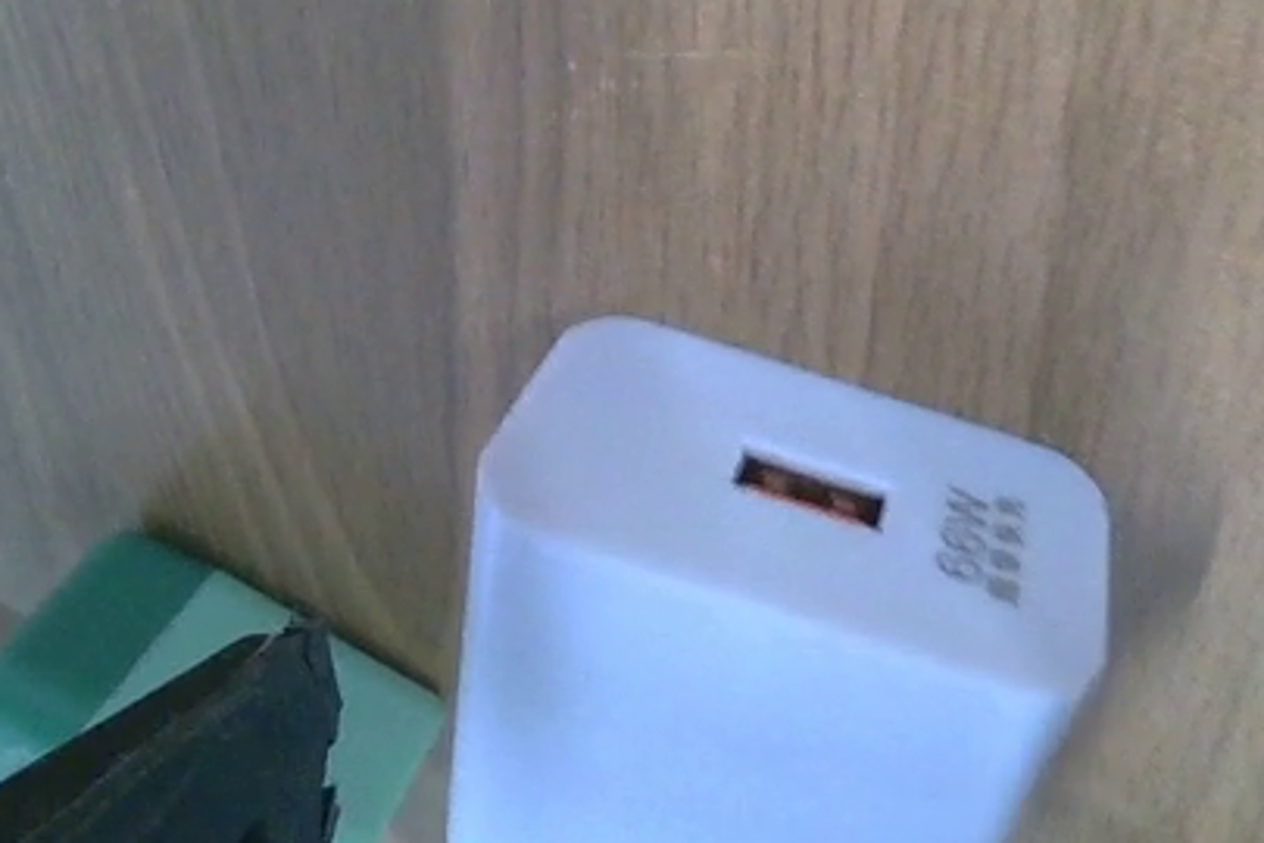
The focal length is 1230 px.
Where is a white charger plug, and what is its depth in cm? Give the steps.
Location: (781, 647)
Edges: (473, 578), (1044, 759)
Apparent span = √((1044 - 473)² + (759 - 578)²) = 599 px
Real span ≈ 4.6 cm
Distance from the camera = focal length × real span / apparent span = 1230 × 4.6 / 599 = 9.4 cm
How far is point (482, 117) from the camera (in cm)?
10.6
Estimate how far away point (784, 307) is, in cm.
10.9
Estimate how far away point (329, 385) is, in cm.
12.6
